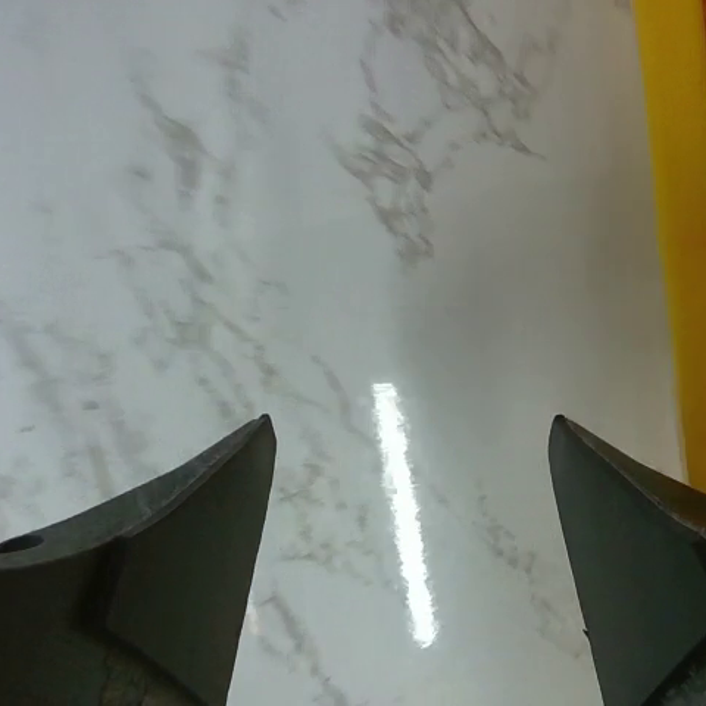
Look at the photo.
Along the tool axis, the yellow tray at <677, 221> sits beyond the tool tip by 0.06 meters.
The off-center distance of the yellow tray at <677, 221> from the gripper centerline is 0.08 meters to the right.
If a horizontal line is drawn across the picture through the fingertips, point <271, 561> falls below it.
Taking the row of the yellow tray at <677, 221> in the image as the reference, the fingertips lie below it.
